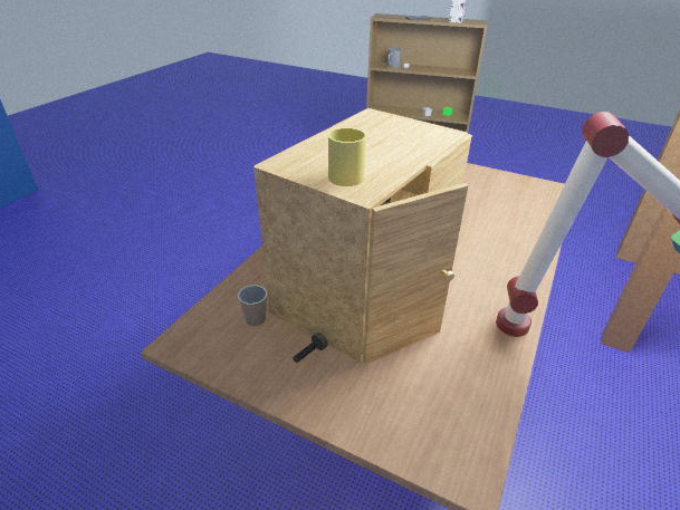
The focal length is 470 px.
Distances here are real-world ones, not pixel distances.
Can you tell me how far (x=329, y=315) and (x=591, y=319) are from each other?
1.815m

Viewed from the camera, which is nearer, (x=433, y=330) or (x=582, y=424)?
(x=433, y=330)

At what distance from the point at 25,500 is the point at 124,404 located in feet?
1.463

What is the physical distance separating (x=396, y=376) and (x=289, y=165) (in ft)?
1.931

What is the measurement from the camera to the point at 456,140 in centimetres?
123.5

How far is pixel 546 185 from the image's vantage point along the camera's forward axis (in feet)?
6.639

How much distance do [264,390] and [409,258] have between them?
0.481 metres

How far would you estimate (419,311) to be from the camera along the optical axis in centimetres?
120.5

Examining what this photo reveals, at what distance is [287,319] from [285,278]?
153mm

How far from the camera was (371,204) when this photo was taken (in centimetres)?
95.9

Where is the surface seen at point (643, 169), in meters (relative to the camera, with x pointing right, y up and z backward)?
(0.630, 0.178, -0.964)

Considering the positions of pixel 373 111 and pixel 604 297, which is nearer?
pixel 373 111

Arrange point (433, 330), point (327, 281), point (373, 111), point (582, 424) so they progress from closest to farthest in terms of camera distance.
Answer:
point (327, 281) < point (433, 330) < point (373, 111) < point (582, 424)

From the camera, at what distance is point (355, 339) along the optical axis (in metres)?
1.188

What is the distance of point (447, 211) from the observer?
104.5cm

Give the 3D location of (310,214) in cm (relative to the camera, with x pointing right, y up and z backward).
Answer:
(-6.6, 9.1, -105.7)

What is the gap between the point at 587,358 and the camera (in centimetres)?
220.8

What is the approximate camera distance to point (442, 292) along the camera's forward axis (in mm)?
1210

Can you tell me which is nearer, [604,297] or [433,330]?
[433,330]

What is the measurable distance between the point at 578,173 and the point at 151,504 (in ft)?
5.622

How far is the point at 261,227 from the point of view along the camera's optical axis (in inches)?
46.75

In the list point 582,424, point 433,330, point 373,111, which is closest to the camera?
point 433,330

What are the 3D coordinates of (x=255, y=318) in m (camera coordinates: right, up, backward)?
(-0.236, -0.177, -1.305)
